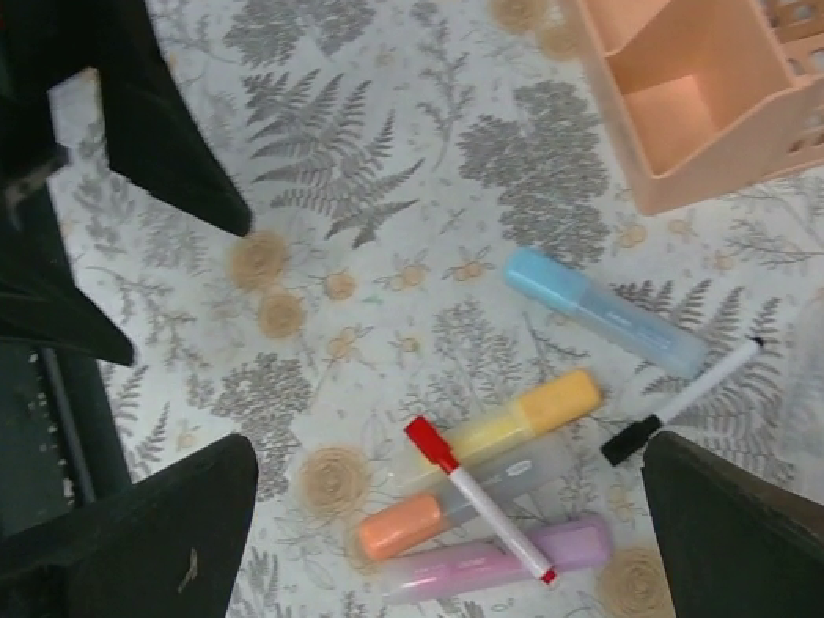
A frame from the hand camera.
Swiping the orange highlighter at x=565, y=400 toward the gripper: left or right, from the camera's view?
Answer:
left
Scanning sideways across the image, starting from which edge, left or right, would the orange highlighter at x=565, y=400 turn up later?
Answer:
left
